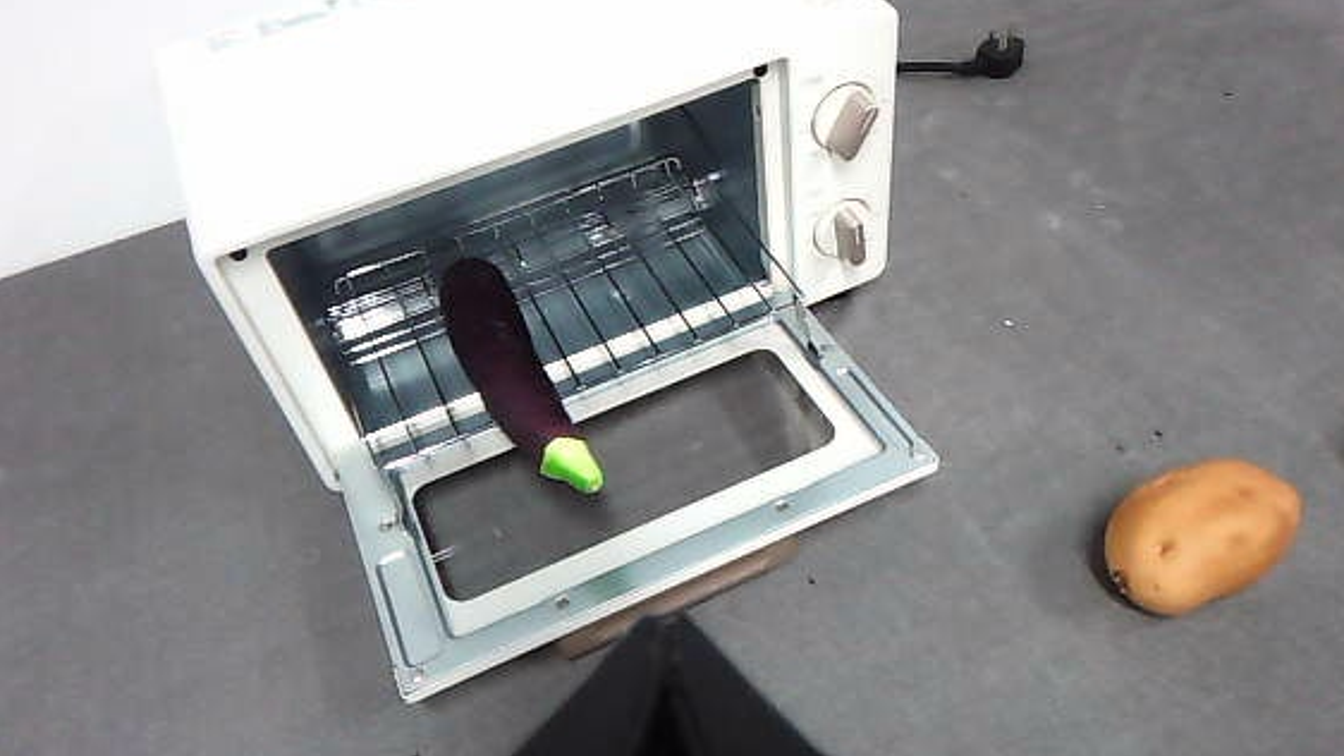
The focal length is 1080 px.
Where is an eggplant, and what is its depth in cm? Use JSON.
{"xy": [505, 369], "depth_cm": 54.6}
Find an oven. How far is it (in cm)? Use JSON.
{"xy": [524, 49], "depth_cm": 56.6}
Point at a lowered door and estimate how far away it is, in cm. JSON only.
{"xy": [649, 486], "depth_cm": 62.7}
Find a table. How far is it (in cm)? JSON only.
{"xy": [96, 572], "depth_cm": 63.6}
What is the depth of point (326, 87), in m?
0.567
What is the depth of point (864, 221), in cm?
63.5
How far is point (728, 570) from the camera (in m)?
0.582
